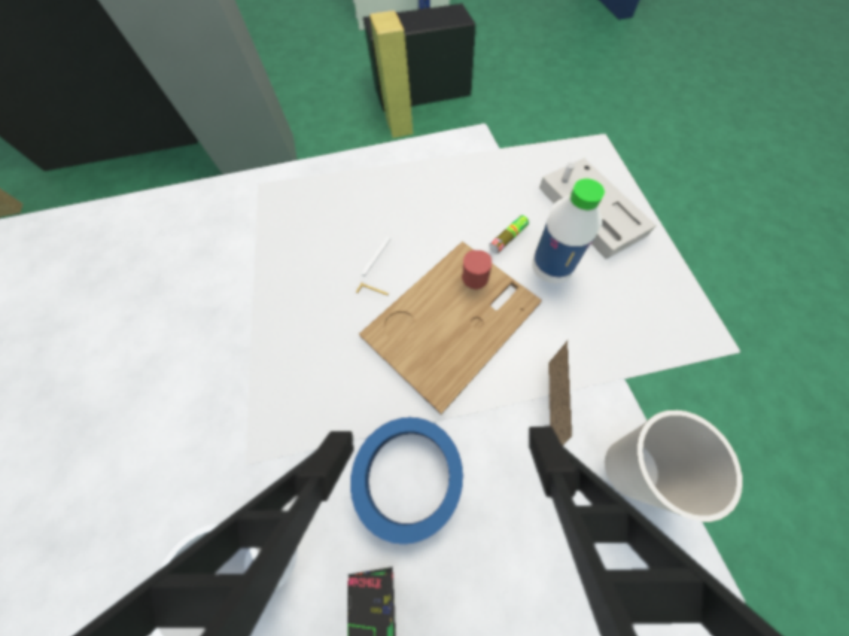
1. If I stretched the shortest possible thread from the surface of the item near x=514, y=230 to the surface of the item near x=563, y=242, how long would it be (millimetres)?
32
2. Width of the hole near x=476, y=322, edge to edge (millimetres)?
15
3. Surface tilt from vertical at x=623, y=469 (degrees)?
7
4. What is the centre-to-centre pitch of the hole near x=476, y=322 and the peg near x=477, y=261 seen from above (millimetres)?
60
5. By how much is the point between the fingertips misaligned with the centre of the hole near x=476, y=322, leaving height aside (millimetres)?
154
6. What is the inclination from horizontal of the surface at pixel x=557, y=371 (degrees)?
90
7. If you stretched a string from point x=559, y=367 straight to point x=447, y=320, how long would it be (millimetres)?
132
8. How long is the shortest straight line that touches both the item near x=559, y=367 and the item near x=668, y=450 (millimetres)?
41
